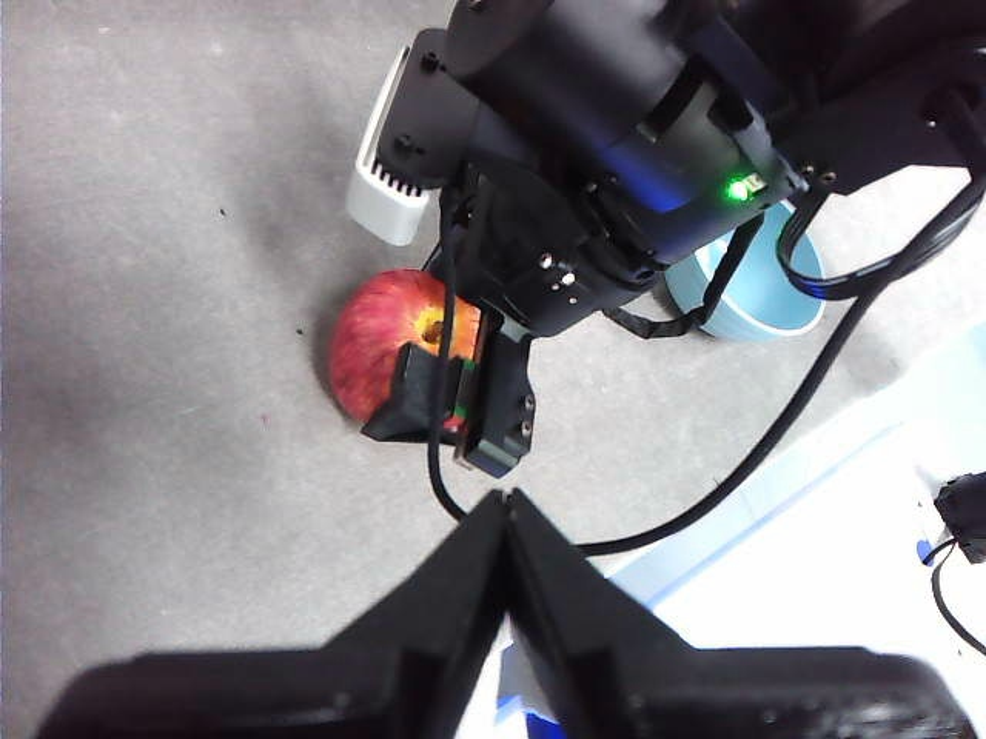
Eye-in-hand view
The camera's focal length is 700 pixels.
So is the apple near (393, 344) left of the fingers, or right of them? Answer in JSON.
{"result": "left"}
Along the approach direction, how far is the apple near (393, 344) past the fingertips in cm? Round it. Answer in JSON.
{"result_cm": 20}
